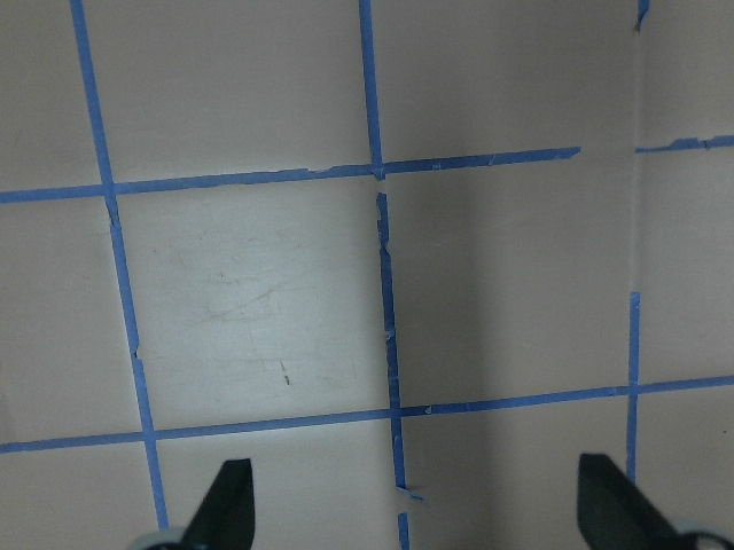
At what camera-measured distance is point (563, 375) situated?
0.535 metres

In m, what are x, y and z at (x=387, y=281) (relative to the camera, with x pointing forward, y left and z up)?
(0.504, -0.016, -0.004)

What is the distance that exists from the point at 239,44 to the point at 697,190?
0.443m

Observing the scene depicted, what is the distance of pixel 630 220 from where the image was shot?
0.507m

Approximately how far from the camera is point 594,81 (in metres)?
0.479

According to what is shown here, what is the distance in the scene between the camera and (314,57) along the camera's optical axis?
459mm

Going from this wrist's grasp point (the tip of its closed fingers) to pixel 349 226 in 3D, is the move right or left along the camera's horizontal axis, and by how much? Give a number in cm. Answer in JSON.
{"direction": "left", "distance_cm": 3.2}

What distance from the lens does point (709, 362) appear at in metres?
0.543

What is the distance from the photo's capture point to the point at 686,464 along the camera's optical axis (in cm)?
56.6

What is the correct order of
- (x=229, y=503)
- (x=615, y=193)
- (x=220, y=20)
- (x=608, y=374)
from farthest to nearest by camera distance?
(x=608, y=374) → (x=615, y=193) → (x=220, y=20) → (x=229, y=503)

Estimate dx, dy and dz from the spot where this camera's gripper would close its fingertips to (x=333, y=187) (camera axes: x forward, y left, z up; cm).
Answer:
(32.3, 4.6, 13.9)

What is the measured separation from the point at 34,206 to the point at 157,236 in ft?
0.354

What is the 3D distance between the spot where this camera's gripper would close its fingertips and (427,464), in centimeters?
41.1

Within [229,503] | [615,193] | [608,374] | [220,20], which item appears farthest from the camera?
[608,374]

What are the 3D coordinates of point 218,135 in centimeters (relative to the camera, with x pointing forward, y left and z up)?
(46.8, 13.3, 12.4)

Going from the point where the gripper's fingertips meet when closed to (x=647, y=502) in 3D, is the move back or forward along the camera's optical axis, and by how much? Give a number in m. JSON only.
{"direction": "back", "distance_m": 0.042}

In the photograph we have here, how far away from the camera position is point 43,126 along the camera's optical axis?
17.98 inches

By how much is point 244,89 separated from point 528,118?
9.97 inches

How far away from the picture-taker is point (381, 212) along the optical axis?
19.31 inches

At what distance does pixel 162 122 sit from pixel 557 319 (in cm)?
41.0

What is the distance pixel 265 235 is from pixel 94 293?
166 millimetres

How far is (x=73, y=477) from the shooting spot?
52.4 centimetres

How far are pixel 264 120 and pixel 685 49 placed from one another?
38.4 cm

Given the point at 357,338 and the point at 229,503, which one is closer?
the point at 229,503

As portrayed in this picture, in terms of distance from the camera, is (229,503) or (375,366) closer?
(229,503)

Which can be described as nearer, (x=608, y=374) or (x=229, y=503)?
(x=229, y=503)

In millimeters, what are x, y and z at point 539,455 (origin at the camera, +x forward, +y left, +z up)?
(552, -176, -185)
